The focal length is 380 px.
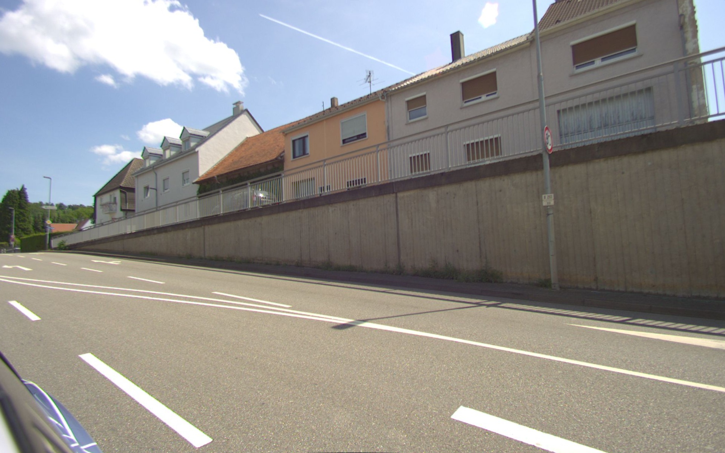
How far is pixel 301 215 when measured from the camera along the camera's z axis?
14.2 m

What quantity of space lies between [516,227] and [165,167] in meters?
36.8

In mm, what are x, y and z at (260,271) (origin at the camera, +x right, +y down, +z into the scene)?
(-3556, 1660, 13927)

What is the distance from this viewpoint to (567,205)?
8319mm

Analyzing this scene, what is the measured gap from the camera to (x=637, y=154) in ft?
24.7

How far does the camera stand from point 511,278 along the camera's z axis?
9.04 metres

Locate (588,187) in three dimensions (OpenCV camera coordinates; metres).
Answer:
(4.96, -0.78, 8.05)

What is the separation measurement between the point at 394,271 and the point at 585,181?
5.45m

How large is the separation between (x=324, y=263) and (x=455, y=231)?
5.07m

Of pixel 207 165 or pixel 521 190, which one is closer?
pixel 521 190

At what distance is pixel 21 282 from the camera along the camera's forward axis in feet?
41.1

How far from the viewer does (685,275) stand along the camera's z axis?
7.01 metres

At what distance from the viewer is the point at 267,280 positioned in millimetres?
11845

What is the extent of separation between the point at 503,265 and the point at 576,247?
164cm

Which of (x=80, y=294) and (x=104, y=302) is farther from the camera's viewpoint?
(x=80, y=294)

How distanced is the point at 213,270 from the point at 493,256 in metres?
11.2

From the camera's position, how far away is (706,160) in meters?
6.83

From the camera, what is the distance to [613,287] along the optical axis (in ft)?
25.4

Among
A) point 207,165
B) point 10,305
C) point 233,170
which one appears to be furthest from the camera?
point 207,165

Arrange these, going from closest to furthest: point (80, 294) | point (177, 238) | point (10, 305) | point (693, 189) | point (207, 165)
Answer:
point (693, 189), point (10, 305), point (80, 294), point (177, 238), point (207, 165)

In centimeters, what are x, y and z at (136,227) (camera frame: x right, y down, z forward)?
(-1498, 18, 2562)

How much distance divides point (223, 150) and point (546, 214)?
1274 inches

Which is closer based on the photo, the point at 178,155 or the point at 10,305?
the point at 10,305
